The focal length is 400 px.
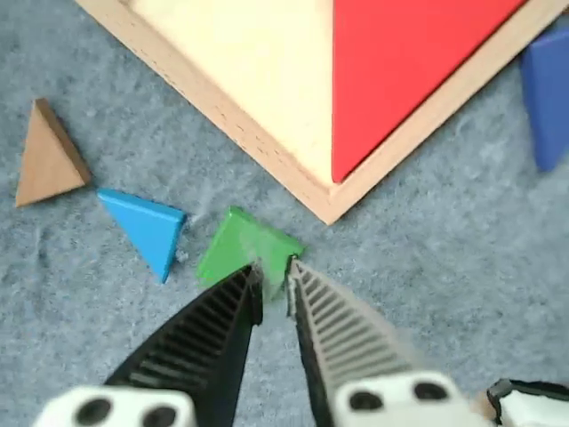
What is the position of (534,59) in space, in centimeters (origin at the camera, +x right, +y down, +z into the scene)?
(8.5, -5.3, 13.7)

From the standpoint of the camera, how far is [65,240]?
0.18m

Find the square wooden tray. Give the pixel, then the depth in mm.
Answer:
[259, 137], 150 mm

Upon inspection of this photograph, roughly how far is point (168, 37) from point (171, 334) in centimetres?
10.2

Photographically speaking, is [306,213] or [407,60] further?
[306,213]

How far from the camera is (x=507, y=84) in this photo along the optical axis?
0.488ft

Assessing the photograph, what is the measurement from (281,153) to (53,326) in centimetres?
14.7

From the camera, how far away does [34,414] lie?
9.04 inches

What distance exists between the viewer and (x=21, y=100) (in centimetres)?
15.4

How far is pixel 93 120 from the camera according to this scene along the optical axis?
158mm

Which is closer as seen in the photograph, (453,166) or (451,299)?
(453,166)

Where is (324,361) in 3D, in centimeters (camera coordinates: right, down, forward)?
(0.9, 3.1, 8.5)

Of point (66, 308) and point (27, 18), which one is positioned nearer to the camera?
point (27, 18)

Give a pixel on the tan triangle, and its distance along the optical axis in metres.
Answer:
[49, 160], 0.155 metres

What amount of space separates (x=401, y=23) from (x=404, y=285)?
111 mm

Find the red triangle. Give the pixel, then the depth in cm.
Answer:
(400, 72), 13.8 cm

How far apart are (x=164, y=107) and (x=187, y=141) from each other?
1.5 centimetres

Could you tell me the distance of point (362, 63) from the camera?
5.40 inches

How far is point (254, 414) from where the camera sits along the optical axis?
0.23 metres

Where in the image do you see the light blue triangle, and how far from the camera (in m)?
(147,227), 0.166 m

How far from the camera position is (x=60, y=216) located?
17.6 centimetres
